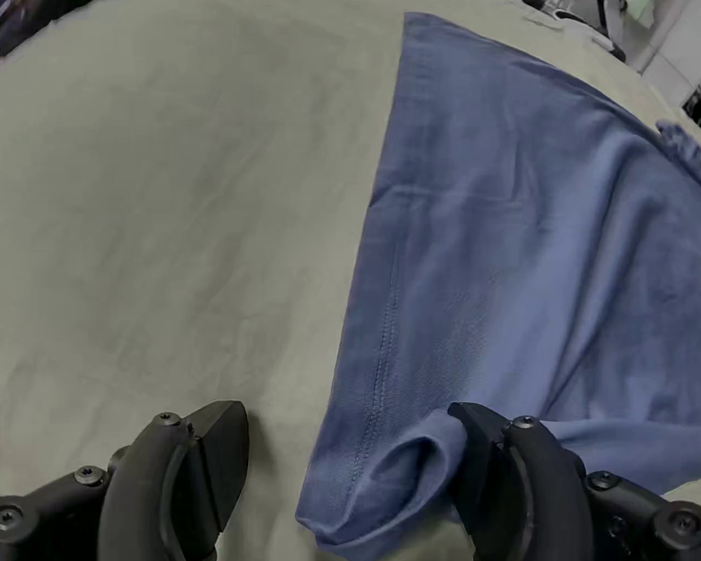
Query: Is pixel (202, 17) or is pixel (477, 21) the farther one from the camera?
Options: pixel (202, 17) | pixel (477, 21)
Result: pixel (477, 21)
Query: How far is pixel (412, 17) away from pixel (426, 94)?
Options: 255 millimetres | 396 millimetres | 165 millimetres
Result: 165 millimetres
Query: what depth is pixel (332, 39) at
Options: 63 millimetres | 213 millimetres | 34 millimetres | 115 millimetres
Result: 213 millimetres
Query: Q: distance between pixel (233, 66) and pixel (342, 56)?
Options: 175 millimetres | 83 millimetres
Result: 83 millimetres
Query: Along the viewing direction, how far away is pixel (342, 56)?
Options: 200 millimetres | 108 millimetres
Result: 200 millimetres
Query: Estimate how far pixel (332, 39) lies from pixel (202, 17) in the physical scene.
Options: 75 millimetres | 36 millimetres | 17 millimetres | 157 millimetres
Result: 157 millimetres
